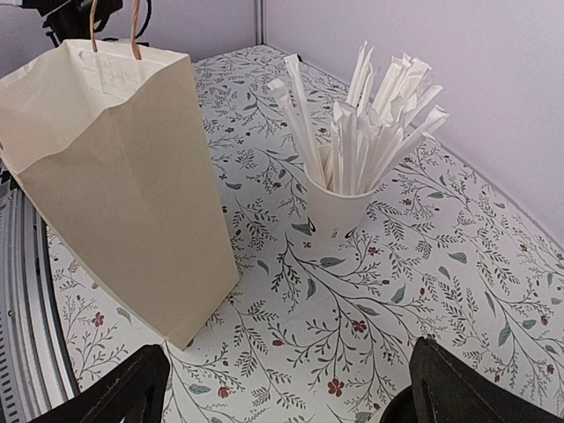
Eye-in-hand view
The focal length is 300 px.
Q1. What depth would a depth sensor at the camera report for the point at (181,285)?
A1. I'd estimate 239 millimetres.

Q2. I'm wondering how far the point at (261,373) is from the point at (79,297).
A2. Close to 256 millimetres.

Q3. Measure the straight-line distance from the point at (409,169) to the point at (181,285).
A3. Roughly 414 millimetres.

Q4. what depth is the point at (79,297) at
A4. It's roughly 323 millimetres from the lens.

